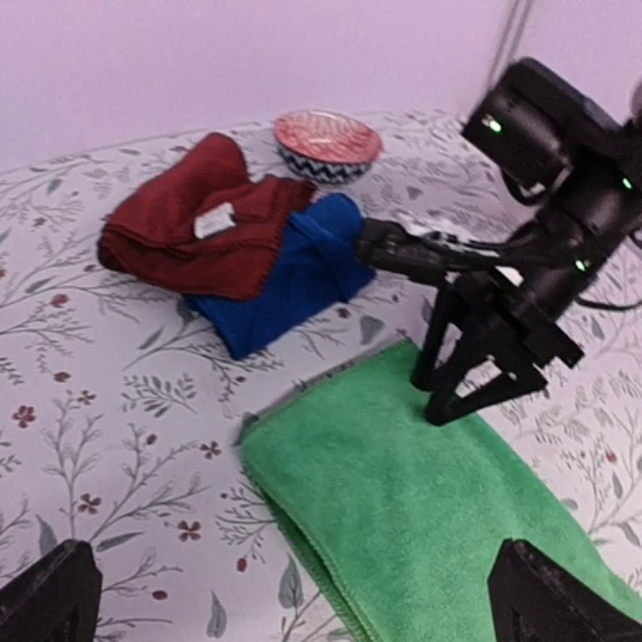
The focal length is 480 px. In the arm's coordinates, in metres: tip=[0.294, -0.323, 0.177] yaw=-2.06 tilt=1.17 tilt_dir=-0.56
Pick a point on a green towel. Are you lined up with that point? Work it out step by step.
Green towel: pixel (397, 507)
Where the gripper would land if lowered straight down: (242, 635)
Gap right in the picture ≈ 0.087 m
Gap up in the picture ≈ 0.075 m
Picture right, in the arm's axes = (cos(yaw), sin(yaw)) = (cos(-2.06), sin(-2.06)) = (-0.470, -0.883)
Picture up, in the arm's axes = (-sin(yaw), cos(yaw)) = (0.883, -0.470)
Move = gap right · picture right + gap up · picture up = 0.087 · (-0.470, -0.883) + 0.075 · (0.883, -0.470) = (0.025, -0.112) m
Goal = tip + move = (0.294, -0.323) + (0.025, -0.112) = (0.319, -0.435) m
Distance to move = √(0.025² + (-0.112)²) = 0.115 m
Lined up (within 0.02 m)? 0.115 ≥ 0.02, so no
